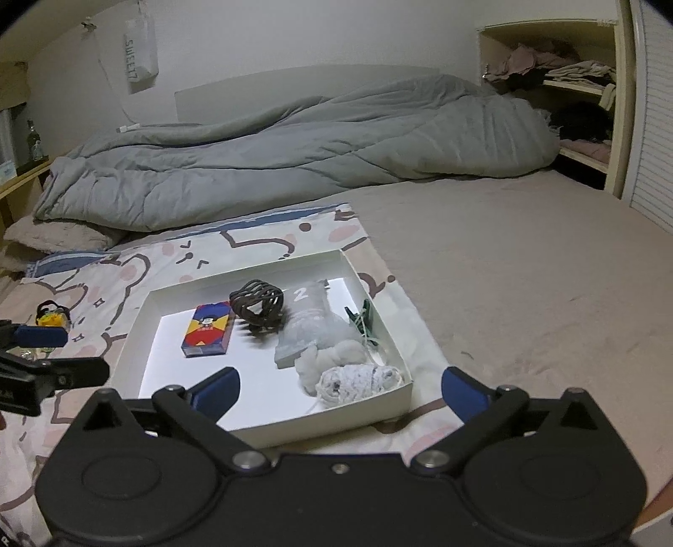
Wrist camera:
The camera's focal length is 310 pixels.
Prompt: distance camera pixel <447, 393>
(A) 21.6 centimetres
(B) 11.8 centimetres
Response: (B)

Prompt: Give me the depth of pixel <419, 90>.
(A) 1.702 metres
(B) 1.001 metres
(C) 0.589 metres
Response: (B)

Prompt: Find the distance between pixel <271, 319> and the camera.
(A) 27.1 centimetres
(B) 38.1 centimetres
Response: (B)

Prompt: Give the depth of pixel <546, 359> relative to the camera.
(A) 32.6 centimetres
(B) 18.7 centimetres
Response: (A)

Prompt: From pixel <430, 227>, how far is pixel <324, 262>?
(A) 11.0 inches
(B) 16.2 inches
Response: (A)

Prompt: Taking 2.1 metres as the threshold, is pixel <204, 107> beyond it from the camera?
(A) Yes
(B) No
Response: (B)

